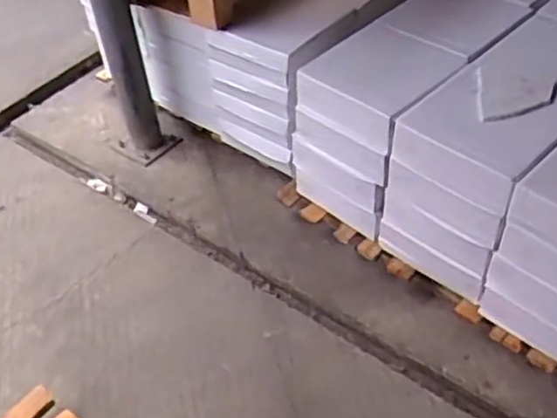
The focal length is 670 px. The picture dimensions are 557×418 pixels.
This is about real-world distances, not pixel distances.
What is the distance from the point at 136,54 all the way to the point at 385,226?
42.06 inches

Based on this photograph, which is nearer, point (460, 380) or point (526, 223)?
point (526, 223)

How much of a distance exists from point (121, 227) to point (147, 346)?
0.55 metres

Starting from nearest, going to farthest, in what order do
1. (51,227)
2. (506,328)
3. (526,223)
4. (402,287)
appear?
(526,223)
(506,328)
(402,287)
(51,227)

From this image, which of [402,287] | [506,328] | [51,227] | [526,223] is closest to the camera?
[526,223]

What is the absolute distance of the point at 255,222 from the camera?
2.07m

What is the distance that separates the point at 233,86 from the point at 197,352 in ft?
2.79

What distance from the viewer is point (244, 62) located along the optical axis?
6.586ft

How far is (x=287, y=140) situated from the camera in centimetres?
212.3

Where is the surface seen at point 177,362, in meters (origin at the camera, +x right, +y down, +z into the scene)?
(-0.268, 0.408, 1.762)

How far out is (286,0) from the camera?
2.19 meters

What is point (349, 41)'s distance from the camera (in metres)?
1.90

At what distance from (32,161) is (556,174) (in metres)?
1.85

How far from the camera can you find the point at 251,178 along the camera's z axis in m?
2.29

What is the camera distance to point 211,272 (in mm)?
1940

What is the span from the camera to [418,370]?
1.77 meters

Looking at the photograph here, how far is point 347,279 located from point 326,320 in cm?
13.4

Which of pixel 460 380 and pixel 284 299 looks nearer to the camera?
pixel 460 380

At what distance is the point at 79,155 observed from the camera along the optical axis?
253.8 cm

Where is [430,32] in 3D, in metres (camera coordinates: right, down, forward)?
(0.430, -0.499, 1.897)

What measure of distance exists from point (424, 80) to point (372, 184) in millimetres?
311

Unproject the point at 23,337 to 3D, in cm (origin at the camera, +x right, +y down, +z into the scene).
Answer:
(-71.4, 35.8, 184.2)

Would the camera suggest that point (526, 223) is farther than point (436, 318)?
No
